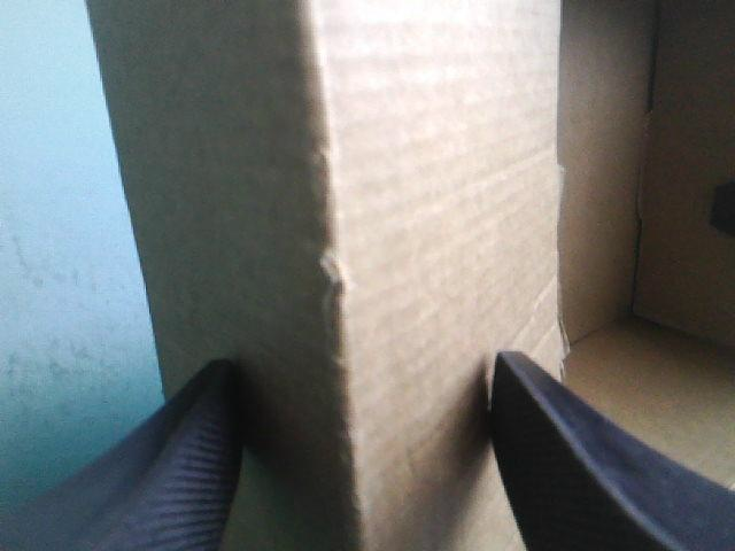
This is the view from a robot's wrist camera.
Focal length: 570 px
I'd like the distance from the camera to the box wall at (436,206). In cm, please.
10.1

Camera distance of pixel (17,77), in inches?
14.1

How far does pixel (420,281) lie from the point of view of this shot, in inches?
3.9

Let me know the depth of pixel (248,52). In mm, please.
83

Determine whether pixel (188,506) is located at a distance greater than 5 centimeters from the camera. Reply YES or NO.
YES

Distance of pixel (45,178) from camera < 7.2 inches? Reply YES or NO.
NO

